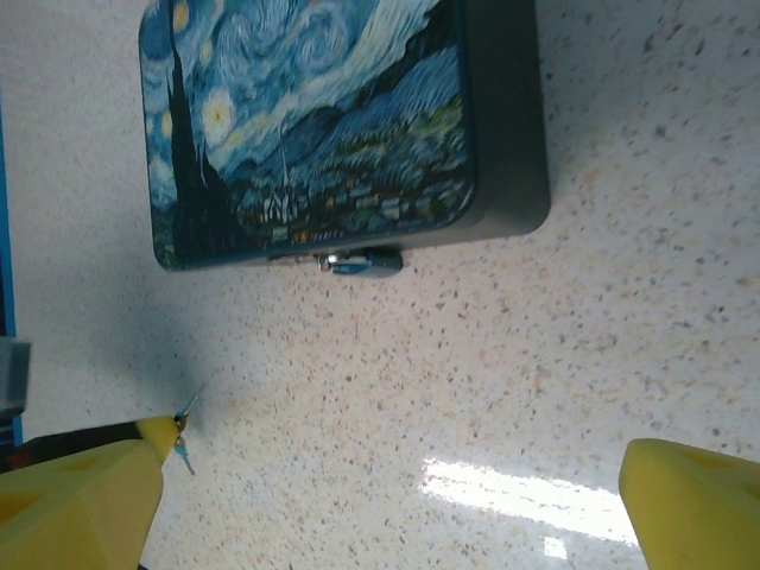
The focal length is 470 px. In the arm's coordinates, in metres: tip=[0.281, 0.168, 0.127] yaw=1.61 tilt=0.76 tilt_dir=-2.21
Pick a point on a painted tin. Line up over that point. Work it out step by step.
Painted tin: at (321, 119)
Where the gripper would land: (559, 371)
Error right in the image ≈ -0.056 m
Error up in the image ≈ 0.092 m
Image right, in the arm's axes = (cos(yaw), sin(yaw)) = (cos(1.61), sin(1.61)) = (-0.039, 0.999)
Image up, in the arm's axes = (-sin(yaw), cos(yaw)) = (-0.999, -0.039)
Move = error right · image right + error up · image up = -0.056 · (-0.039, 0.999) + 0.092 · (-0.999, -0.039) = (-0.090, -0.060) m
New position = tip + move = (0.281, 0.168) + (-0.090, -0.060) = (0.191, 0.108) m
Distance to move = √((-0.090)² + (-0.060)²) = 0.108 m
Already lined up (within 0.02 m)? 0.108 ≥ 0.02, so no
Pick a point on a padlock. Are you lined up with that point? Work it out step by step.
Padlock: at (362, 263)
Where the gripper would land: (559, 371)
Error right in the image ≈ -0.078 m
Error up in the image ≈ 0.045 m
Image right, in the arm's axes = (cos(yaw), sin(yaw)) = (cos(1.61), sin(1.61)) = (-0.039, 0.999)
Image up, in the arm's axes = (-sin(yaw), cos(yaw)) = (-0.999, -0.039)
Move = error right · image right + error up · image up = -0.078 · (-0.039, 0.999) + 0.045 · (-0.999, -0.039) = (-0.042, -0.080) m
New position = tip + move = (0.281, 0.168) + (-0.042, -0.080) = (0.239, 0.088) m
Distance to move = √((-0.042)² + (-0.080)²) = 0.090 m
Lined up (within 0.02 m)? 0.090 ≥ 0.02, so no
